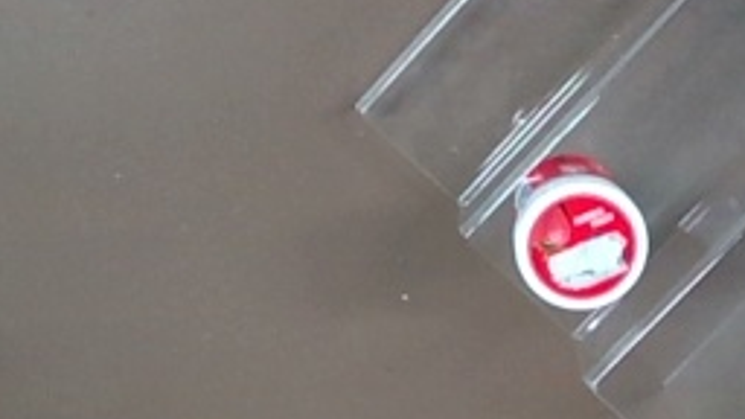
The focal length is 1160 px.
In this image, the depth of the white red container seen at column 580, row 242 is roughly 0.436 meters.
